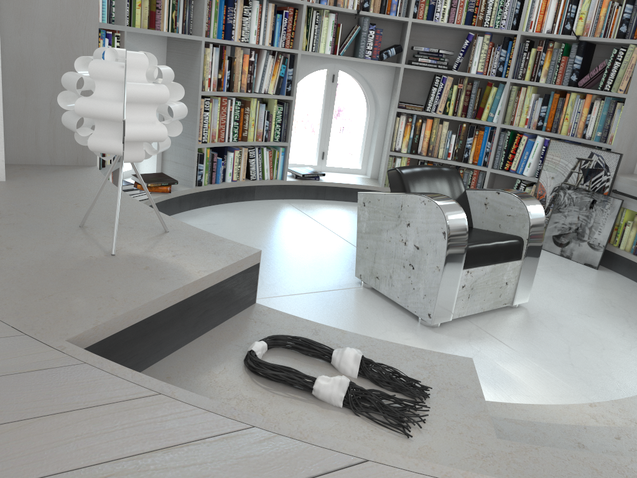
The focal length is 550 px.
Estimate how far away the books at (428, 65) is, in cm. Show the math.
Endpoints: (407, 62), (448, 67)
Real span ~ 37.1 cm
Span in the image = sqrt((448 - 407)**2 + (67 - 62)**2) = 41 px
Distance from the camera = focal length * real span / span in the image = 550 * 37.1 / 41 = 497.7 cm
